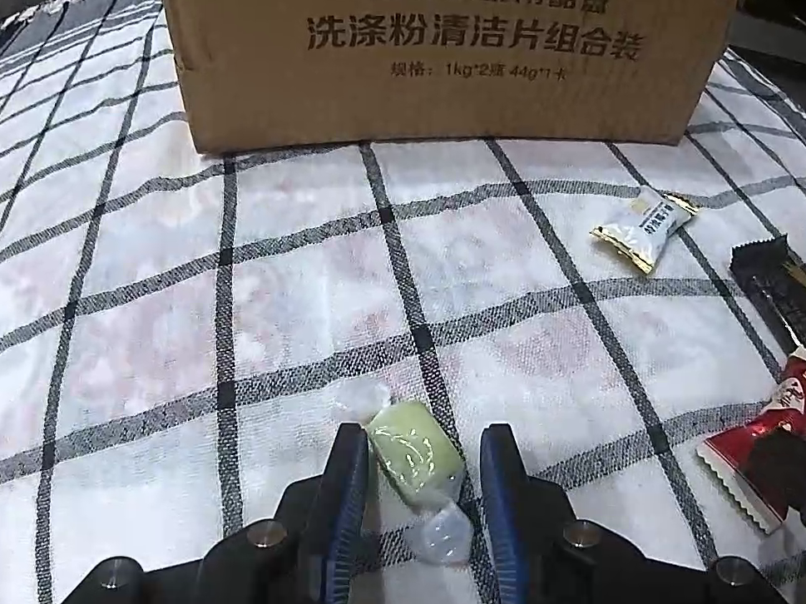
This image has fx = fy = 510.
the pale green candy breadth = 0.7 inches.
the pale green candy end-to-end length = 1.1 inches.
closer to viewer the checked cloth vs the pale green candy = The pale green candy.
